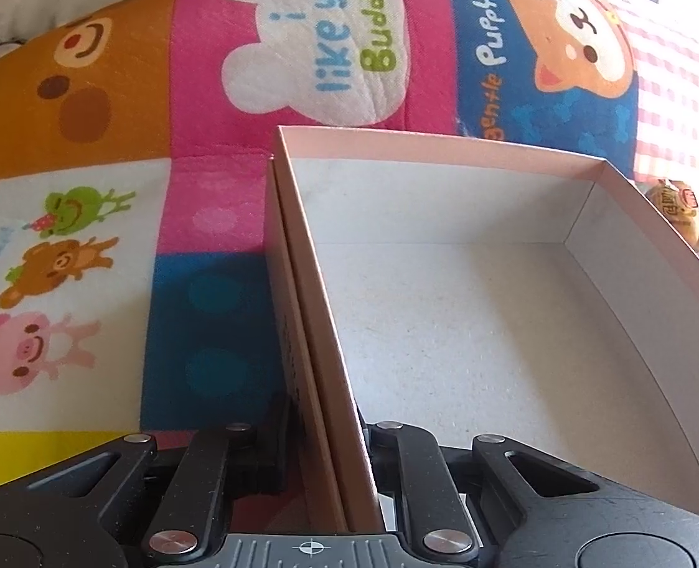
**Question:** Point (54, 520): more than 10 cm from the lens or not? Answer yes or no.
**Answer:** no

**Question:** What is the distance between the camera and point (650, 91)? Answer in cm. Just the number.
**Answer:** 35.7

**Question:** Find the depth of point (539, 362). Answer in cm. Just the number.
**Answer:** 19.6

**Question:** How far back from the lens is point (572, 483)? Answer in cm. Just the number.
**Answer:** 7.4

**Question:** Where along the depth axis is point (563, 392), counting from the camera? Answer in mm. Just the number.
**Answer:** 187

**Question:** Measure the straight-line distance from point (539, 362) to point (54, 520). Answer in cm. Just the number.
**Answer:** 19.3

